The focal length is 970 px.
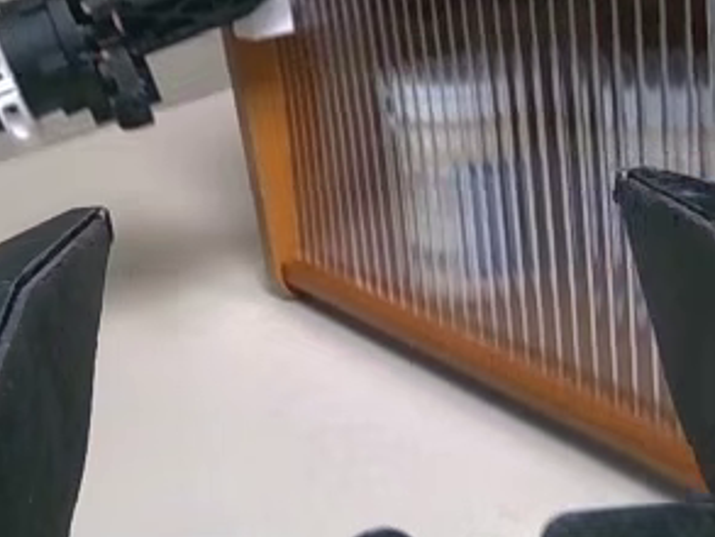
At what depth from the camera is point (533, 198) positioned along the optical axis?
0.30 metres

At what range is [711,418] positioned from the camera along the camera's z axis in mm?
92

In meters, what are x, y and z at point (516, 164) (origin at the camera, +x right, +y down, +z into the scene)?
(0.049, -0.033, 0.305)

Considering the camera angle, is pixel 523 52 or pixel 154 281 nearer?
pixel 523 52

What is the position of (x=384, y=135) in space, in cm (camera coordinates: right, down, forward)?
(1.0, -4.8, 34.8)

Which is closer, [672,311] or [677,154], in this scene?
[672,311]

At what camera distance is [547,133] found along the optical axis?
29.0cm

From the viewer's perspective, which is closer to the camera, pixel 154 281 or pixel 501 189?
pixel 501 189

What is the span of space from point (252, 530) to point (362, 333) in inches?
5.14

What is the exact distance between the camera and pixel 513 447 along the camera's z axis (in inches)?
12.92

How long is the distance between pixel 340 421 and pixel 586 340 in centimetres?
9.0

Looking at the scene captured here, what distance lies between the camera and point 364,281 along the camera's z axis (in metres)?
0.39

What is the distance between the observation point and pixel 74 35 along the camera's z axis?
12.76 inches

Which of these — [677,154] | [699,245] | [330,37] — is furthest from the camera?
[330,37]

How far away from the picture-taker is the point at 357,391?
0.36 meters

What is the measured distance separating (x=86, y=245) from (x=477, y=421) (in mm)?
258

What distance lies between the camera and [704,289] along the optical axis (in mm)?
92

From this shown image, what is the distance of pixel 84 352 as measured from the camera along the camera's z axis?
0.10 meters

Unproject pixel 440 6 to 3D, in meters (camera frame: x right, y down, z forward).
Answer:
(0.026, -0.083, 0.304)

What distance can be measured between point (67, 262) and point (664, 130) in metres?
0.20

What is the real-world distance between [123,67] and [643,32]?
0.18 metres

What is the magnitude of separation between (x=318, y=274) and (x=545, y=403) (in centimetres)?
11.9

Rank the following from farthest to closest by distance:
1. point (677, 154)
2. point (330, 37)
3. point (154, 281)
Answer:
point (154, 281)
point (330, 37)
point (677, 154)
